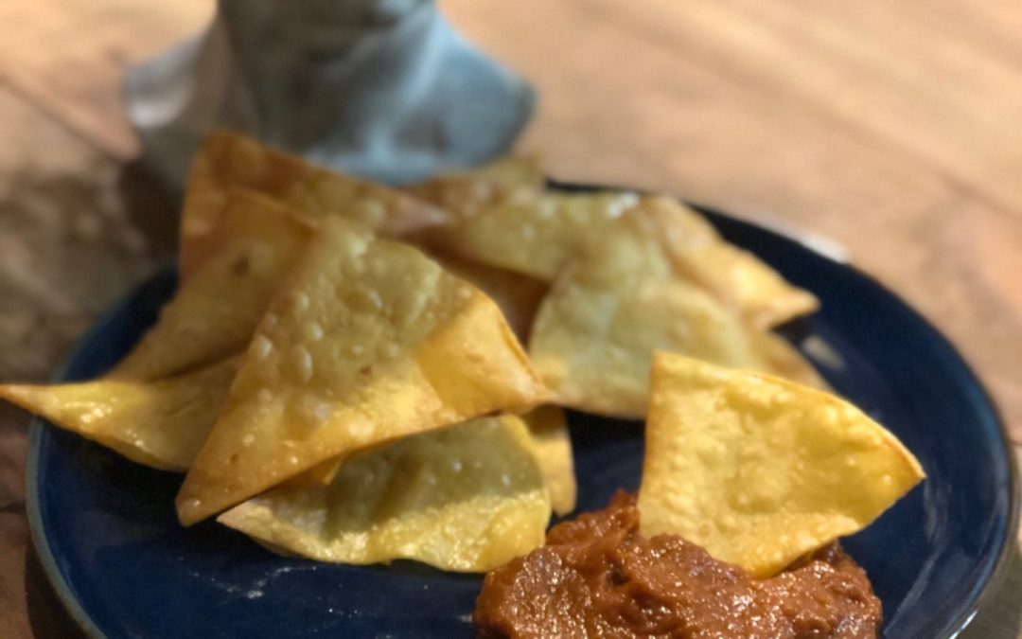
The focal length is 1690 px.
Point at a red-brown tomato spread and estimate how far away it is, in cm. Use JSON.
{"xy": [666, 590], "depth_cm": 34.3}
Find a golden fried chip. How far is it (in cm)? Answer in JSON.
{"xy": [355, 368], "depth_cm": 37.6}
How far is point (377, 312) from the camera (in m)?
0.384
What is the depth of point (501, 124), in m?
0.549
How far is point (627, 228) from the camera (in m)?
0.437
